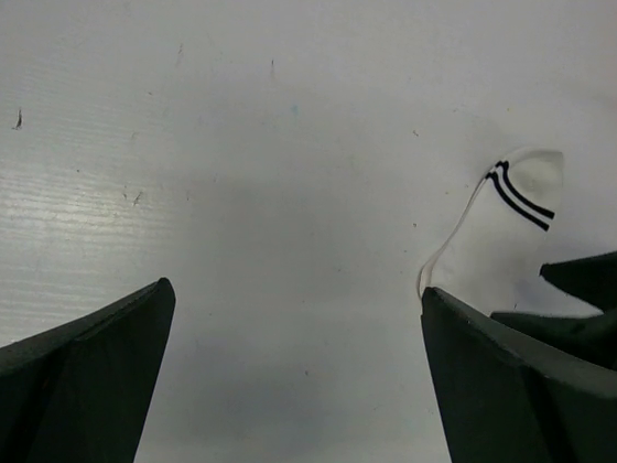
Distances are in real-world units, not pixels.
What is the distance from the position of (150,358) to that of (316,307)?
190 millimetres

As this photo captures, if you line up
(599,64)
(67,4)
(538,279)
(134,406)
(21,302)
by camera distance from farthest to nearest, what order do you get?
(599,64) > (538,279) > (67,4) > (21,302) > (134,406)

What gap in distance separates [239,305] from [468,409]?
208 millimetres

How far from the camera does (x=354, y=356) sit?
316 mm

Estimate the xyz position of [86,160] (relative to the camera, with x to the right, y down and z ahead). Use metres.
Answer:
(-0.137, -0.044, 0.267)

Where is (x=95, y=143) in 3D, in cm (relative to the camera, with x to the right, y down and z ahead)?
(-13.2, -5.4, 26.9)

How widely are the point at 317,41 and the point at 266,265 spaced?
0.571 ft

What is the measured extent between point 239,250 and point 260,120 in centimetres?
9.3

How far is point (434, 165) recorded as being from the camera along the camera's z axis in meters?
0.357

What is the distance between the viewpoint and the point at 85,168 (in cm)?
26.6

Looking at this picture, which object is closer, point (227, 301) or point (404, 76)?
point (227, 301)

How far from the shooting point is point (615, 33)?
453mm

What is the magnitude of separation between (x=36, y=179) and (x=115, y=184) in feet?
0.140

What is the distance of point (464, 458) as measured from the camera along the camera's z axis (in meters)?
0.103

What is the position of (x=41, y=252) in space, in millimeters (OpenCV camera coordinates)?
(-157, 13, 253)

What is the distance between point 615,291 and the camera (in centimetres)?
26.4

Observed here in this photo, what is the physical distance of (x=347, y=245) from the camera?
1.058 feet

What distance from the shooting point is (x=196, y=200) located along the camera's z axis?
287 mm

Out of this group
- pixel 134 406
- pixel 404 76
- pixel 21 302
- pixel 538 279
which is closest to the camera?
pixel 134 406

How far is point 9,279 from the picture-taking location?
0.246 metres

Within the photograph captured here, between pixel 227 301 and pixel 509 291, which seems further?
pixel 509 291

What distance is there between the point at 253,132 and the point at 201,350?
0.499ft

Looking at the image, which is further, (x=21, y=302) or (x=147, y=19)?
(x=147, y=19)
